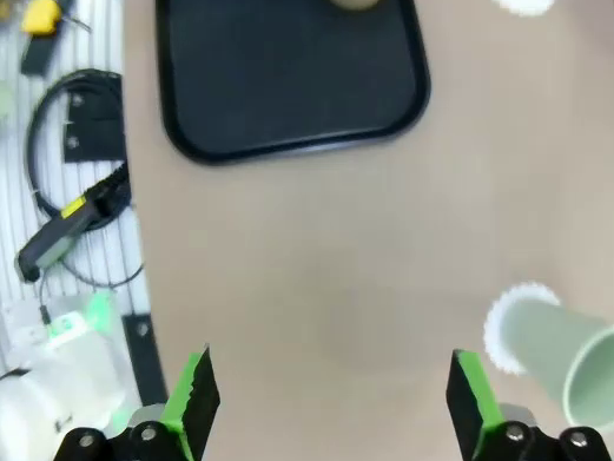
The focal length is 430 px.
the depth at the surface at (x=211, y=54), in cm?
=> 40.6 centimetres
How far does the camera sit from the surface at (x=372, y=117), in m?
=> 0.402 metres
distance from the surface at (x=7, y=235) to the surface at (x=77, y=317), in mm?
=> 201 millimetres
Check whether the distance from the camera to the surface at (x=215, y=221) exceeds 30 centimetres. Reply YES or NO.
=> YES
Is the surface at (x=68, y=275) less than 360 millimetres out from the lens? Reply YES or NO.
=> NO
